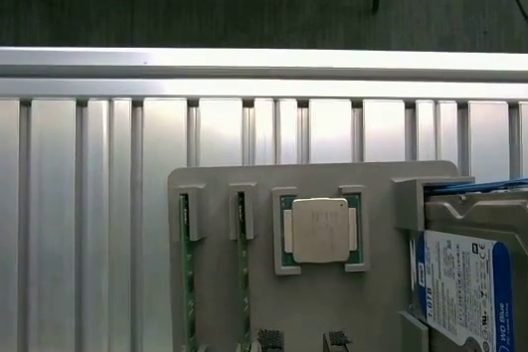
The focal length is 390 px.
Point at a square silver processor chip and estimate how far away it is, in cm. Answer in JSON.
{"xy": [319, 219], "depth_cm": 26.3}
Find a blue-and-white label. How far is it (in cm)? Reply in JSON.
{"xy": [462, 286], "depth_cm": 20.1}
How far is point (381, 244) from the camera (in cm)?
27.8
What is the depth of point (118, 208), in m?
0.278
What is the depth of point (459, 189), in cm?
22.4
